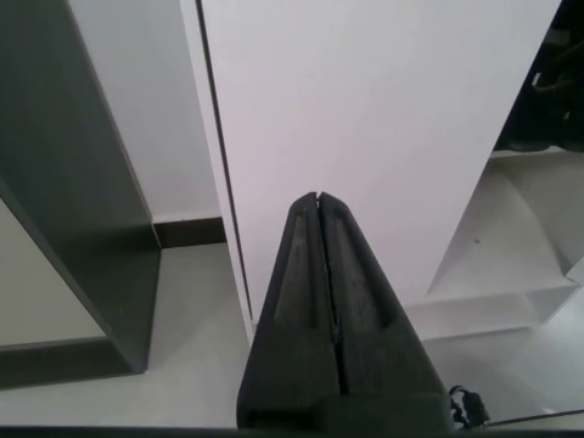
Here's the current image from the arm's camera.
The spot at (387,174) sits 0.34 meters from the camera.
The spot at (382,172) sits 0.34 meters from the camera.
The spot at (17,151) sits 0.32 meters from the camera.
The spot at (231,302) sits 0.66 meters from the camera.
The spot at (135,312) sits 0.56 meters from the camera.
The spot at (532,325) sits 0.61 meters from the camera.
